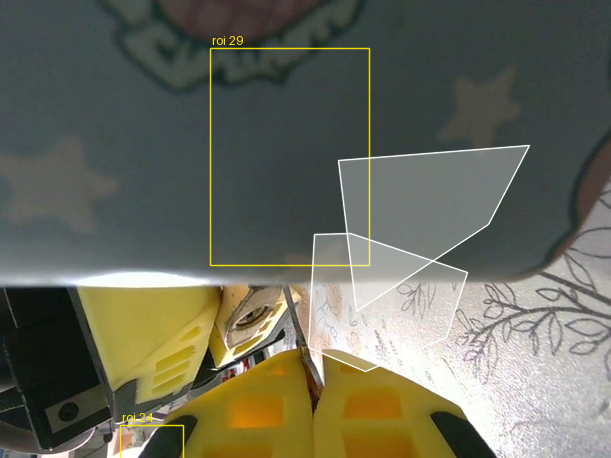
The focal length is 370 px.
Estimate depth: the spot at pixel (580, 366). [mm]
55
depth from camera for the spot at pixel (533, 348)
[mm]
63
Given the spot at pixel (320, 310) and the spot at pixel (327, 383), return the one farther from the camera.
spot at pixel (320, 310)
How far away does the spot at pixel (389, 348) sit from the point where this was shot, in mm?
114
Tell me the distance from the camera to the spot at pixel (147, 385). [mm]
101
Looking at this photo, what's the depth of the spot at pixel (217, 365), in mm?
131
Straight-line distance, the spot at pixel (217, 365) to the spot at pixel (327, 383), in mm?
71
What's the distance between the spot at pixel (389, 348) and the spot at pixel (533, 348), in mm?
56
